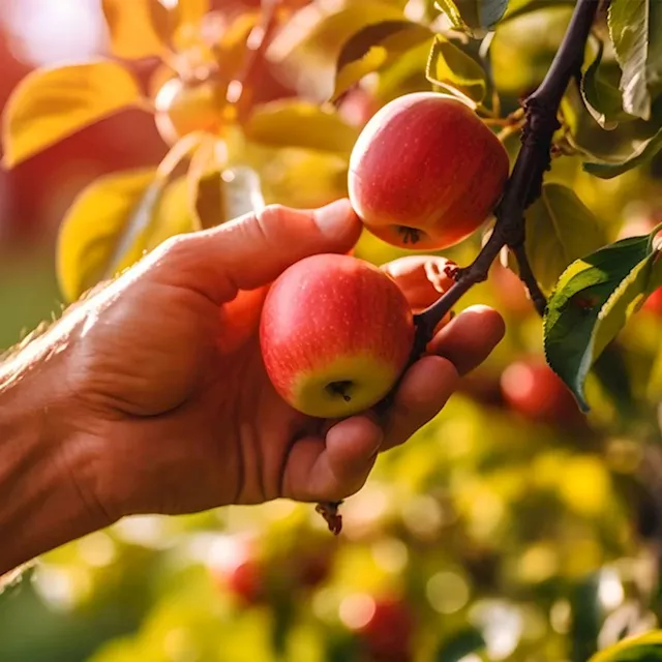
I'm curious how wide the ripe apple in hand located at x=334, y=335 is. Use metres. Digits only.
0.057
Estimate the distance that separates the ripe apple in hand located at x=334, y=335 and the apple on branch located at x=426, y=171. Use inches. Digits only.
2.6
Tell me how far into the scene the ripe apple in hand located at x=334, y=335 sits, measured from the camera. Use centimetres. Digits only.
55.6
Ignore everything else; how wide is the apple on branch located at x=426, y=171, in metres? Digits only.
0.056
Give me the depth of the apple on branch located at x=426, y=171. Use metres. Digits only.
0.553
